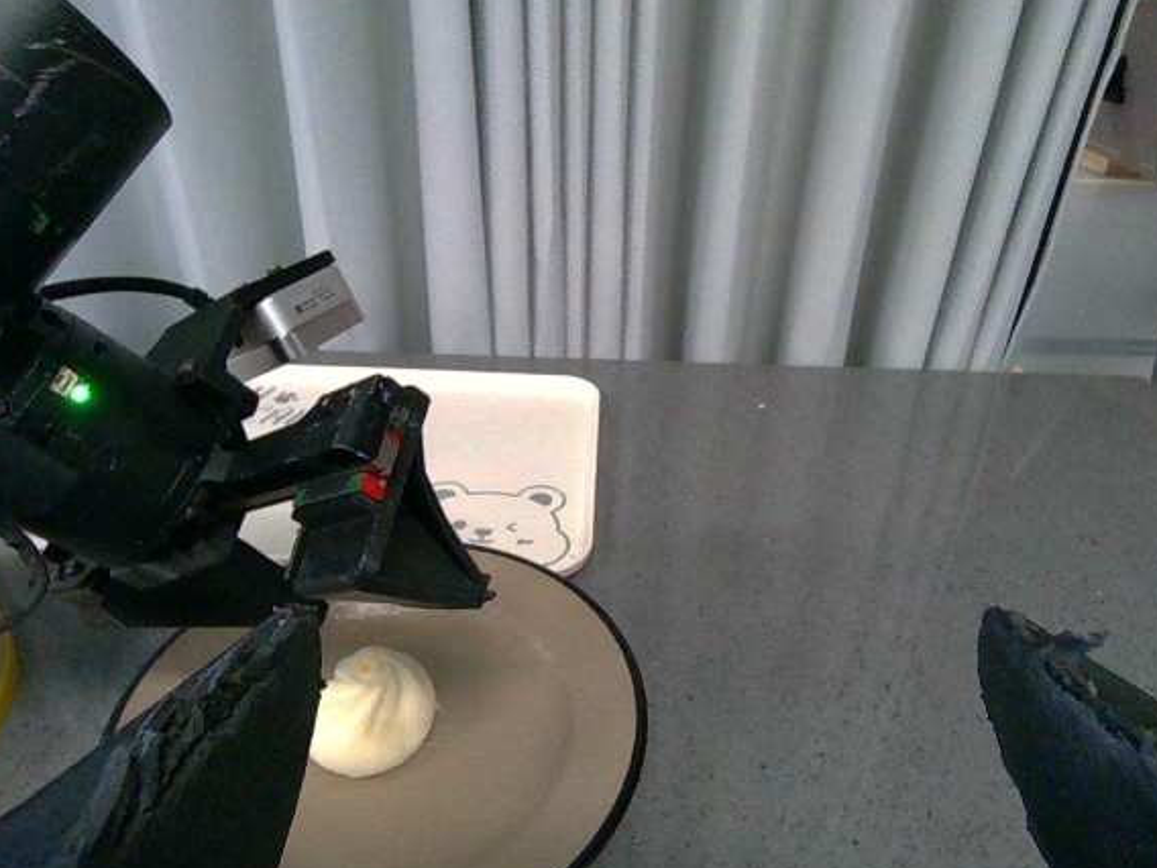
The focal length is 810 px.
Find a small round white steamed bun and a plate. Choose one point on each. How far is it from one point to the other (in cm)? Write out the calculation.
Small round white steamed bun: pixel (377, 695), depth ≈ 33.6 cm
Plate: pixel (477, 832), depth ≈ 32.3 cm
Offset in the image plane ≈ 6.7 cm
Depth offset = 33.6 − 32.3 = 1.3 cm
Straight-line distance = √(offset in the image plane² + depth offset²) = √(6.7² + 1.3²) = 6.8 cm
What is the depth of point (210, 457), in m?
0.25
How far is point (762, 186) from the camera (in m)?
0.68
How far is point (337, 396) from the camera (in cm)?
25.2
